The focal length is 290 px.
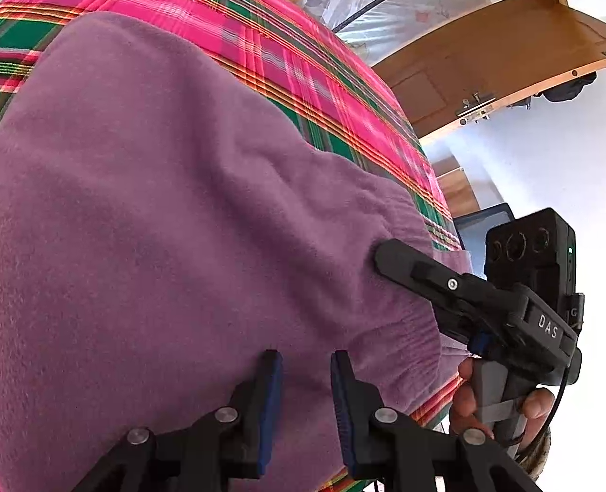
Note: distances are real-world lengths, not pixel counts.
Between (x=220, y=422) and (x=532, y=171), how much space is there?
1539 millimetres

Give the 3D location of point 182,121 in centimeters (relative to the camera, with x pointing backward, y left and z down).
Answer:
(-10.5, 4.9, -5.2)

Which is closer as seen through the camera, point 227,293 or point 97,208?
point 97,208

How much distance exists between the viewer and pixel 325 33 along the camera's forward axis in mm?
485

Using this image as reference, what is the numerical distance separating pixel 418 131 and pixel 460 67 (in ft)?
1.611

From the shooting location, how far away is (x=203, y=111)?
4.31 inches

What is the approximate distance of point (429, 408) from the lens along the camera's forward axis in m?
0.221

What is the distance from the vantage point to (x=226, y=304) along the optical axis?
103 millimetres

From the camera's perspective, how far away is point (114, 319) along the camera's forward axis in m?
0.072

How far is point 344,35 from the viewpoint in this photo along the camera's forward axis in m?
1.463

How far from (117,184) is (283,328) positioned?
86 millimetres

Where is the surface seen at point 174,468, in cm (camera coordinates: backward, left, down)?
(-5.5, 3.5, 5.7)

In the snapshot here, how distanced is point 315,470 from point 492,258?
0.205 metres

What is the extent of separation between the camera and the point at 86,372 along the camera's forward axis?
6.1 centimetres

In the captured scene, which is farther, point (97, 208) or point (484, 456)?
point (97, 208)

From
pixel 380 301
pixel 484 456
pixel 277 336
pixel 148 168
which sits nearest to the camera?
pixel 484 456

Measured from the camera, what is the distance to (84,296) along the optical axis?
65mm

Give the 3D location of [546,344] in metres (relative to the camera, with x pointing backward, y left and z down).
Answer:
(-0.098, -0.118, 0.043)

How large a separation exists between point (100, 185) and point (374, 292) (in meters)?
0.131

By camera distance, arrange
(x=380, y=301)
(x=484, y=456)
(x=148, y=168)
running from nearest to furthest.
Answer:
(x=484, y=456) → (x=148, y=168) → (x=380, y=301)

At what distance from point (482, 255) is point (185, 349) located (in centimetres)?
132.3

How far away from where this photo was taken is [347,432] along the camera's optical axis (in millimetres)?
69

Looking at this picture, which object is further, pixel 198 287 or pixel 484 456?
pixel 198 287
